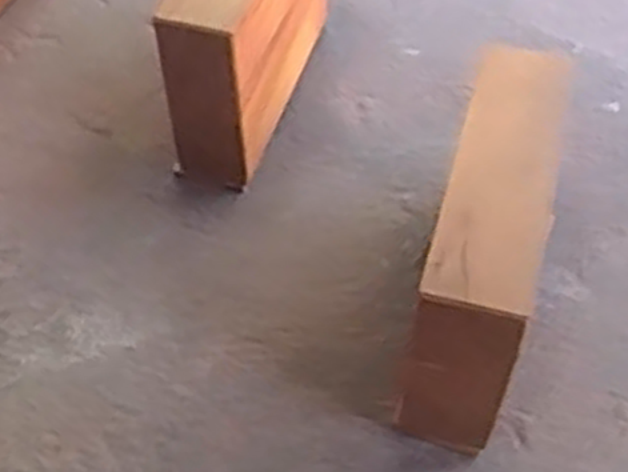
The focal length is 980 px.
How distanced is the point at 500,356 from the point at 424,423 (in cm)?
22.9

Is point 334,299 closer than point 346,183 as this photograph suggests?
Yes

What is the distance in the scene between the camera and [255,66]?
153.8cm

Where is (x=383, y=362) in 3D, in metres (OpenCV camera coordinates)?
(0.097, 0.177, 1.377)

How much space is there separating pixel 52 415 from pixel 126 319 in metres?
0.179

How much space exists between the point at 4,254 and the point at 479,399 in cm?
76.8

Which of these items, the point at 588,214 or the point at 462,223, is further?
the point at 588,214

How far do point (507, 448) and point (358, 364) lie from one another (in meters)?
0.232

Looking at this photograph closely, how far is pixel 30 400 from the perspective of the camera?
1.343 m

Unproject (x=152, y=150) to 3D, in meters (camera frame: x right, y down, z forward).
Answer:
(-0.266, -0.141, 1.626)

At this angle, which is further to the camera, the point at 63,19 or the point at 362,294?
the point at 63,19

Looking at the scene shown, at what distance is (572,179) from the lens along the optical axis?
5.380 feet

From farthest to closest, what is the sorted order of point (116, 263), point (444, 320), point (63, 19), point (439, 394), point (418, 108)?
point (63, 19), point (418, 108), point (116, 263), point (439, 394), point (444, 320)

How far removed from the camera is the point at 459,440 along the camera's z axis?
1.273 metres

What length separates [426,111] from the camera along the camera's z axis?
1.696m

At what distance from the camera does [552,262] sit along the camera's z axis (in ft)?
4.968

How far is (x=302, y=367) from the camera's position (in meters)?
1.383

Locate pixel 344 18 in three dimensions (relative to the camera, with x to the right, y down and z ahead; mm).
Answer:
(56, -404, 1872)

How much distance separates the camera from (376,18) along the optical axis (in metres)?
1.876

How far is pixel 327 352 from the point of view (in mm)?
1395

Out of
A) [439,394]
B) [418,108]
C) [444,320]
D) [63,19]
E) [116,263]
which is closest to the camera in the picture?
[444,320]

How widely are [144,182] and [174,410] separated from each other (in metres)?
0.419

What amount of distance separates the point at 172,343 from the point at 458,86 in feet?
2.282
